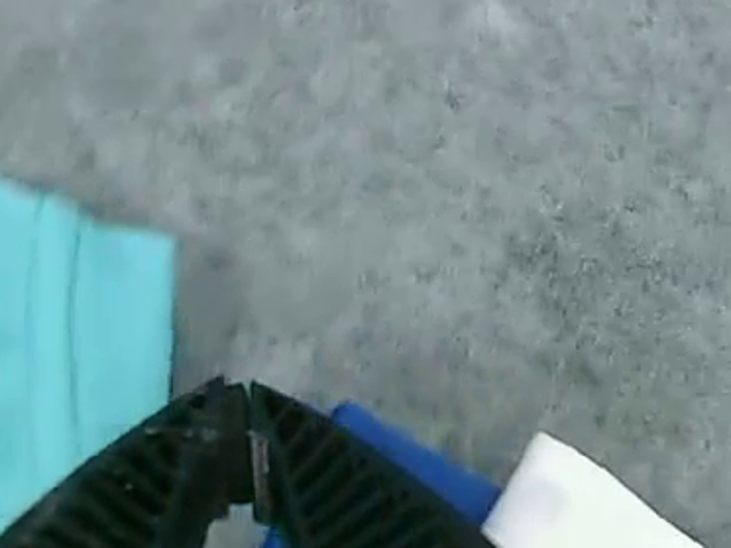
pixel <584, 344> depth	22 cm.
viewer distance to pixel <470, 195>	21 cm.
pixel <441, 307> depth (from camera)	21 cm.
pixel <378, 193> or pixel <65, 458> farther away	Pixel <378, 193>.
pixel <299, 274> camera distance	20 cm.
